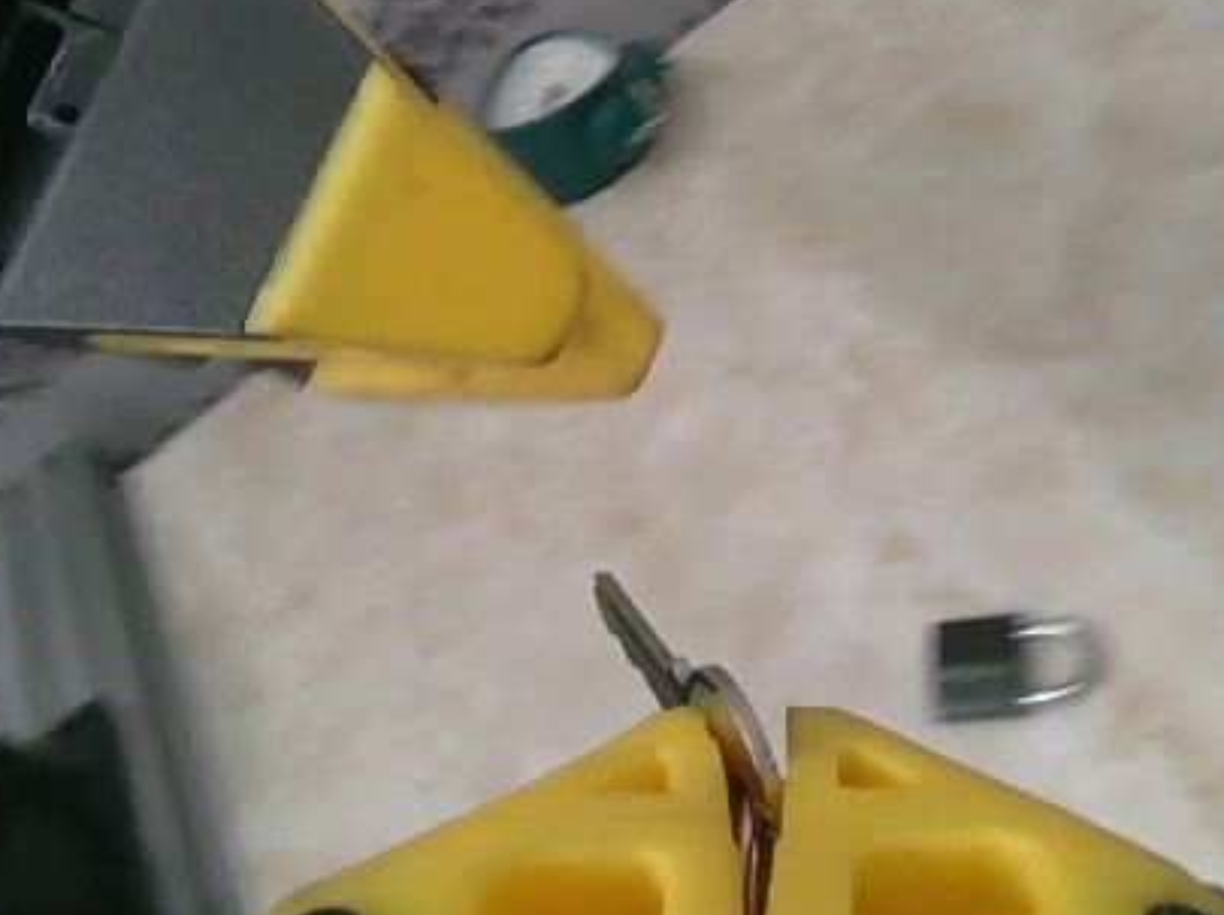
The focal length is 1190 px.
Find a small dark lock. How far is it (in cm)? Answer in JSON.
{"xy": [1007, 665], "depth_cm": 36.1}
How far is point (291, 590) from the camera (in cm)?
53.3
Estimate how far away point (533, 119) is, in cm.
60.4
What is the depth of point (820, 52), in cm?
64.0
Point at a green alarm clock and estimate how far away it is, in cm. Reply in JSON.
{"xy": [578, 101], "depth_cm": 60.0}
